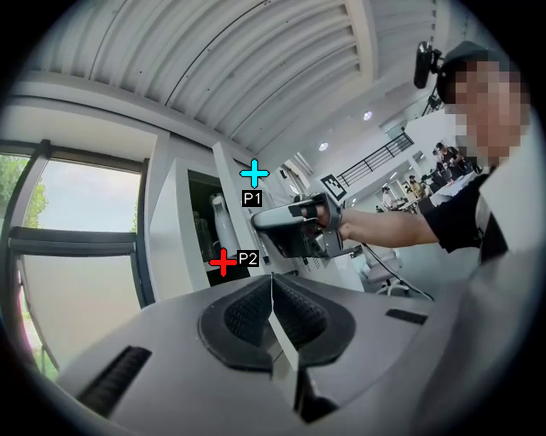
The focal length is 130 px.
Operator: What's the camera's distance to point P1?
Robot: 167.6 centimetres
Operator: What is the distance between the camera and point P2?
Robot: 27.7 centimetres
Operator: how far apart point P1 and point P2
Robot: 155.8 centimetres
